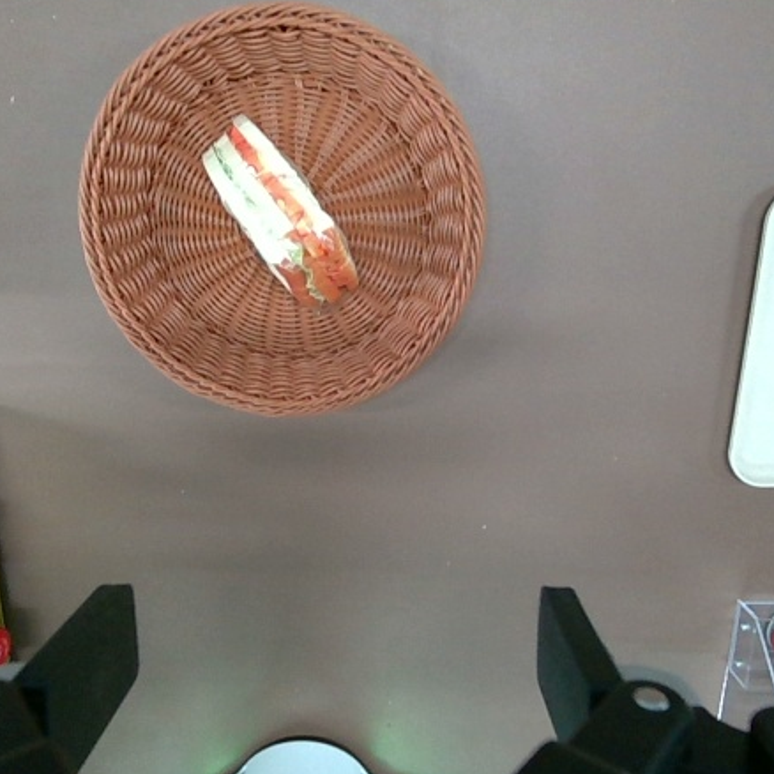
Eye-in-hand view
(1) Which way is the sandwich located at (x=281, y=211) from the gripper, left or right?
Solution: left
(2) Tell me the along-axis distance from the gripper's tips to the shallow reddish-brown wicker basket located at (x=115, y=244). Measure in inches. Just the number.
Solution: 14.5
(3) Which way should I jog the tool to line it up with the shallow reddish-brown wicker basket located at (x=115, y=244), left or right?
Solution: left
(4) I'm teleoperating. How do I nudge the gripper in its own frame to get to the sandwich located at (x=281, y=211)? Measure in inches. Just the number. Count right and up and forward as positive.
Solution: [-2.3, 4.4, 11.9]
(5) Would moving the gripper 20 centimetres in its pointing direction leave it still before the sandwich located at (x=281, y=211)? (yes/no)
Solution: Yes.
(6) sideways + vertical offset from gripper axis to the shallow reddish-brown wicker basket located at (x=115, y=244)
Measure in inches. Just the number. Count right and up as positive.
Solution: [-7.6, 3.7]
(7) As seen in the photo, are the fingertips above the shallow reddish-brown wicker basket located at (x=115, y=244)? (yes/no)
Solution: No.
